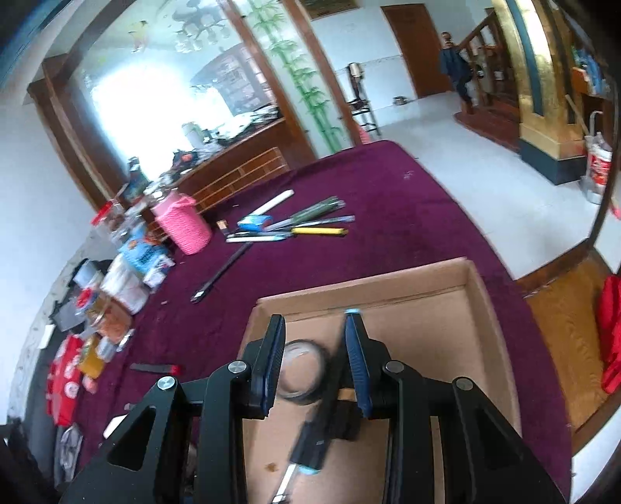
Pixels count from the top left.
The spot at [270, 372] is at a depth of 3.1 inches.
The Euclidean distance from the spot at [481, 179] to the spot at [167, 296] measures 75.1 inches.
The distance from the spot at [130, 280] to the spot at [509, 298] is 25.6 inches.
The spot at [458, 287] and the spot at [340, 350] sit about 4.7 inches from each other.
The spot at [130, 280] sits 16.9 inches from the camera.
The spot at [167, 296] has a depth from the camera of 16.6 inches.
The spot at [509, 298] lies at roughly 6.3 inches from the camera.
Depth-wise, of the spot at [340, 350] and the spot at [481, 179], the nearer is the spot at [340, 350].
